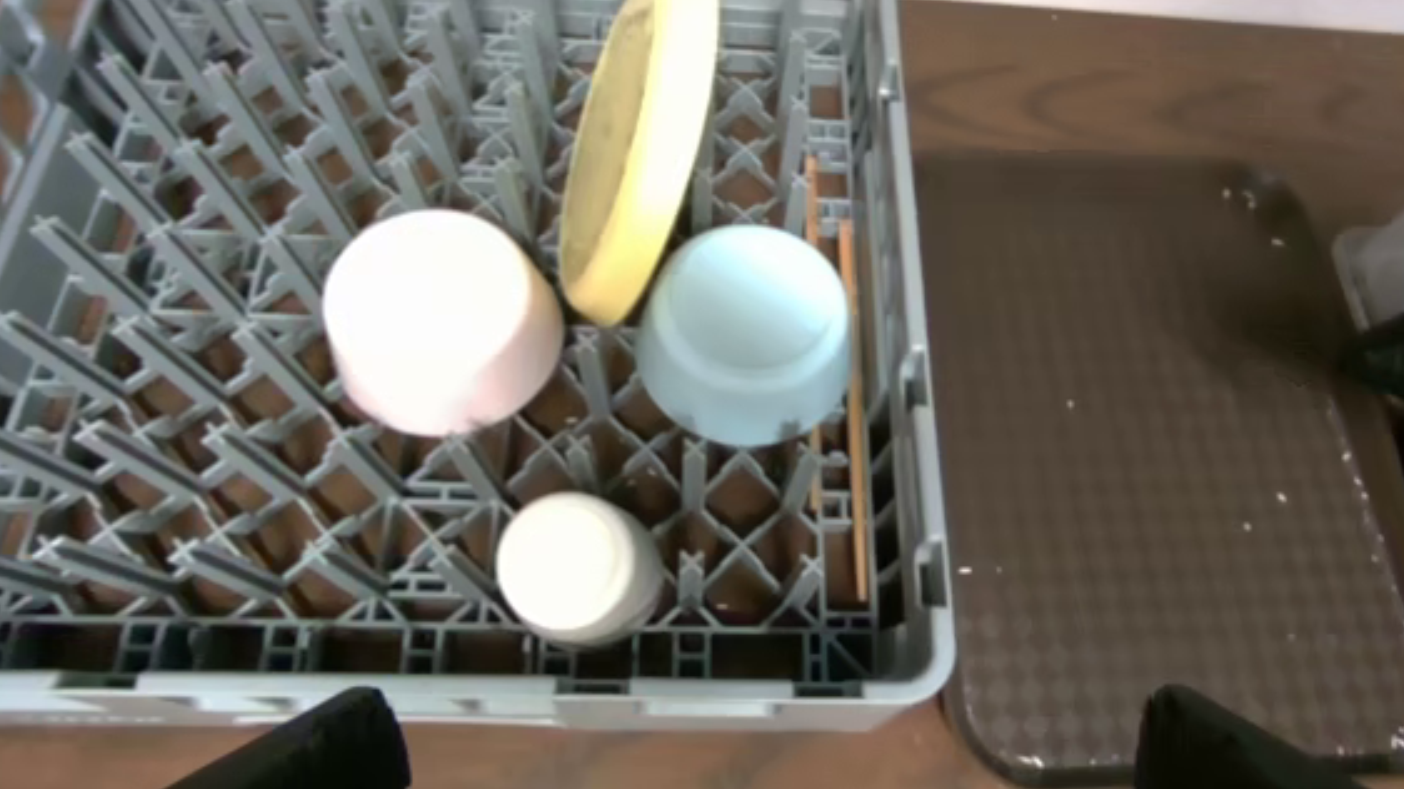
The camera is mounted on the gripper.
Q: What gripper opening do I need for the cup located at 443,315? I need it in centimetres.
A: 10.7
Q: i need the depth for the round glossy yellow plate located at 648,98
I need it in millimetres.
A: 339
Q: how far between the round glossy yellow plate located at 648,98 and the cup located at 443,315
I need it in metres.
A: 0.141
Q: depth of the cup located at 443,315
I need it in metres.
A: 0.385
